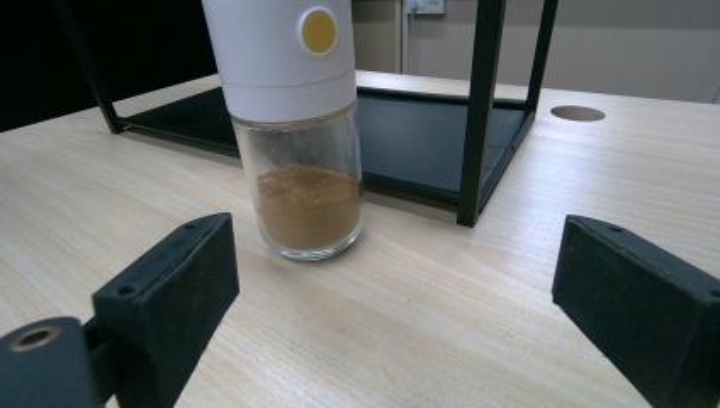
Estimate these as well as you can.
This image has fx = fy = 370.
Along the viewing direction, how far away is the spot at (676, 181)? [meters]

0.268

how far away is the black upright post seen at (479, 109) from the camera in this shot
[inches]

7.6

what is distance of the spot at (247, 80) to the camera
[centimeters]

15.9

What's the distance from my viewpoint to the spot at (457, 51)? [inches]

59.3

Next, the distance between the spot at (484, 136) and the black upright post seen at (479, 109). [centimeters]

1.5

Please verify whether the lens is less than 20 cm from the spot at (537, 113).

No

